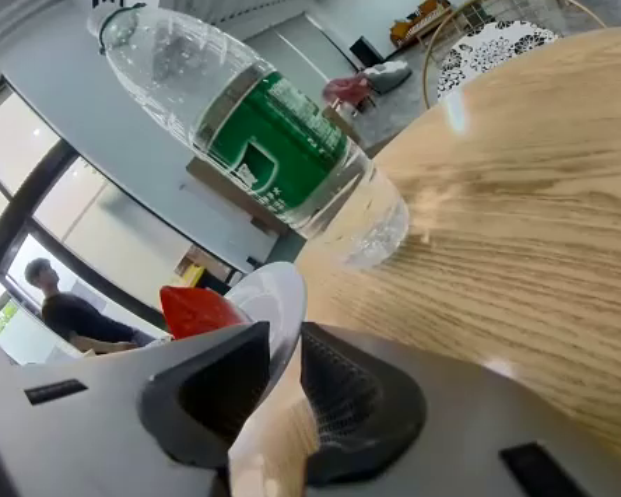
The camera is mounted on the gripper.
Is it the case that the spot at (291, 389) is closer to the camera than the spot at (421, 55)?
(a) Yes
(b) No
a
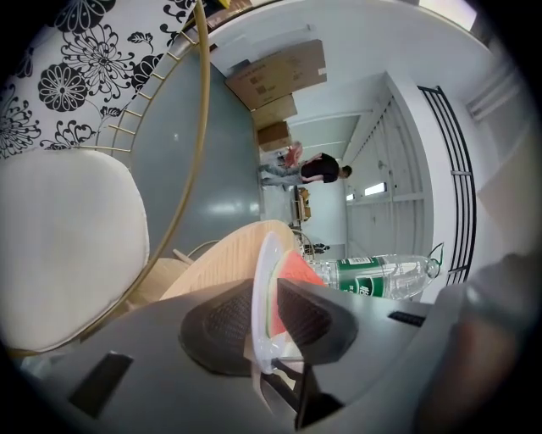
Is it the case that the spot at (346, 222) is closer to the camera than the spot at (240, 220)?
(a) No
(b) Yes
a
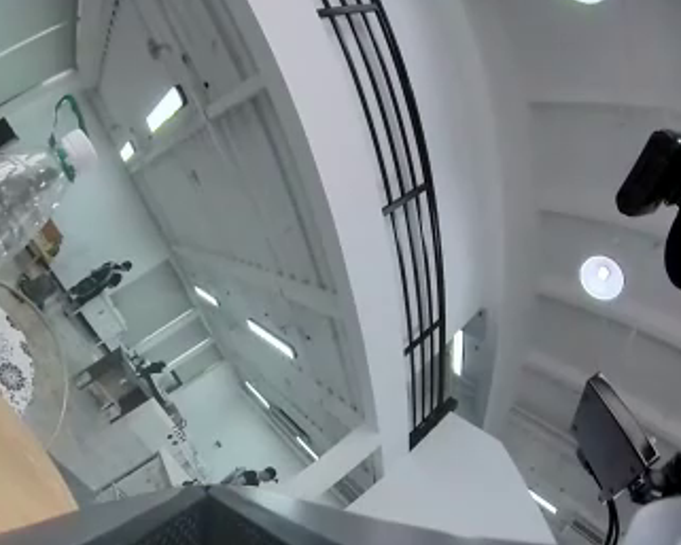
Is it the case that the spot at (62, 223) is closer to the camera than the spot at (293, 293)?
(a) No
(b) Yes
a
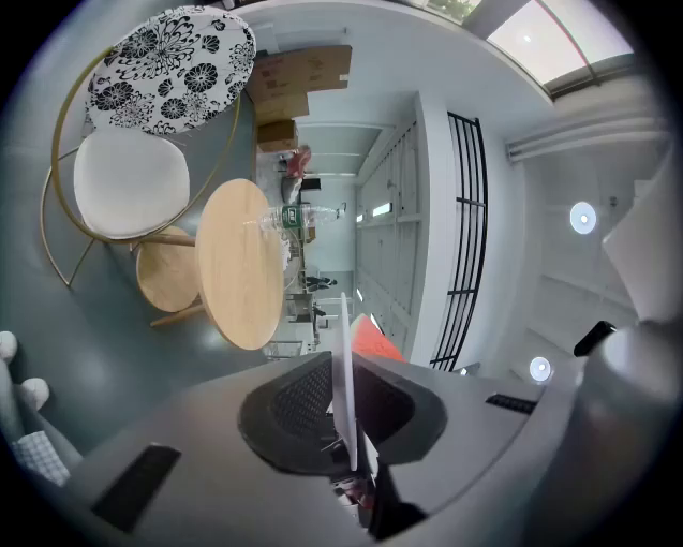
Is it the case that the spot at (315, 195) is closer to the camera than the spot at (390, 127)?
(a) No
(b) Yes
a
